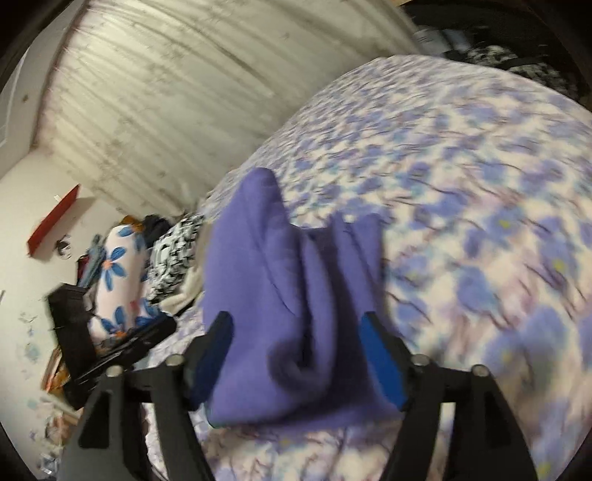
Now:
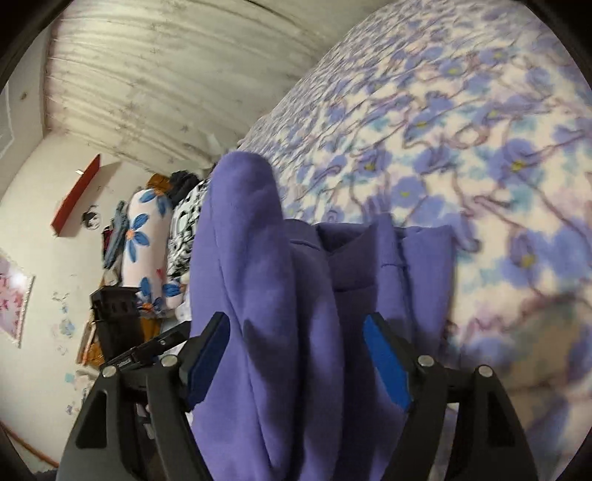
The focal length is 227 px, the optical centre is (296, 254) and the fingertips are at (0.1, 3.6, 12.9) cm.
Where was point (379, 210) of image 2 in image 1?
[335, 217]
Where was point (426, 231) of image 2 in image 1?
[362, 218]
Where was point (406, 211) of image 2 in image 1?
[352, 216]
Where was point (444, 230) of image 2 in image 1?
[373, 215]
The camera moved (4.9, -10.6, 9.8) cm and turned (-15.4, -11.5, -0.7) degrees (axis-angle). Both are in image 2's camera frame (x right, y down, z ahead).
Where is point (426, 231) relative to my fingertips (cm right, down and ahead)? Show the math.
Same point in image 1: (362, 218)
Lens distortion: large, but it mostly cancels out here
Corrected for the turn = (362, 218) rotated by (15.4, 11.5, 0.7) degrees = (425, 145)
Parallax in y = 145 − 231 = -86 px
Pixels from centre = 145 − 254 = -109 px
Depth = (focal length × move down − pixels from centre × move ahead) ÷ parallax = (227 × (-10.6) − (-109) × 9.8) ÷ (-86) = (-2406.2 − (-1068.2)) ÷ (-86) = -1338 ÷ (-86) = 15.6 cm
Right of the camera ≈ 10.1 cm
Down from the camera ≈ -1.8 cm
Offset = (right, down, depth) − fingertips = (10.1, -1.8, 15.6) − (0.1, 3.6, 12.9) = (10.0, -5.4, 2.7) cm
If I closed now, would that point be between the fingertips? no
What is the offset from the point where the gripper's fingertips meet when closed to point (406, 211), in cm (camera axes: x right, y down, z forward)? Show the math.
Same point in image 1: (352, 216)
Lens distortion: large, but it mostly cancels out here
Corrected for the turn = (352, 216) rotated by (15.4, 11.5, 0.7) degrees = (413, 144)
Parallax in y = 144 − 211 = -67 px
Pixels from centre = 144 − 254 = -110 px
Depth = (focal length × move down − pixels from centre × move ahead) ÷ parallax = (227 × (-10.6) − (-110) × 9.8) ÷ (-67) = (-2406.2 − (-1078)) ÷ (-67) = -1328.2 ÷ (-67) = 19.8 cm
Right of the camera ≈ 10.5 cm
Down from the camera ≈ -4.2 cm
Offset = (right, down, depth) − fingertips = (10.5, -4.2, 19.8) − (0.1, 3.6, 12.9) = (10.4, -7.8, 6.9) cm
If I closed now, would that point be between the fingertips? no
